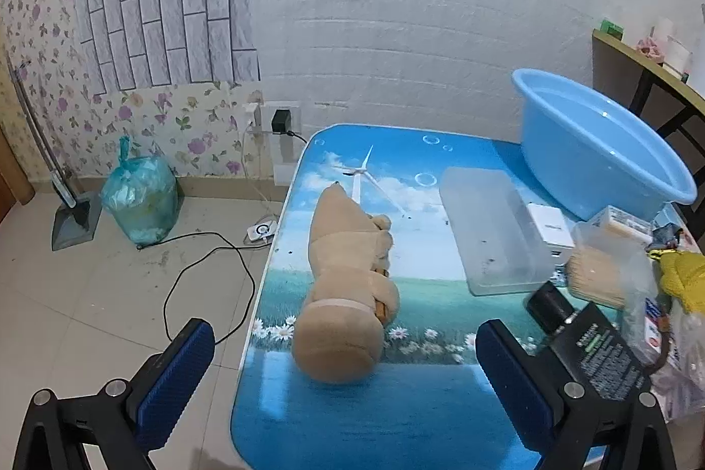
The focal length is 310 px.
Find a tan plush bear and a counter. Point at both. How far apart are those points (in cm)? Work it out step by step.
Tan plush bear: at (346, 292), depth ≈ 14.8 cm
Counter: at (392, 439), depth ≈ 13.4 cm
Offset across the image ≈ 8.3 cm
Depth offset = 14.8 − 13.4 = 1.4 cm
Straight-line distance = √(offset across the image² + depth offset²) = √(8.3² + 1.4²) = 8.4 cm
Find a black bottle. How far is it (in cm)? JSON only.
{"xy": [590, 347], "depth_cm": 13.8}
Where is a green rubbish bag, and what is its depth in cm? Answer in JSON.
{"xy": [140, 202], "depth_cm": 81.1}
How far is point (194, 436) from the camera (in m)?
0.566
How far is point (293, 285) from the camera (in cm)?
20.2
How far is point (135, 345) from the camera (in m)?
0.689
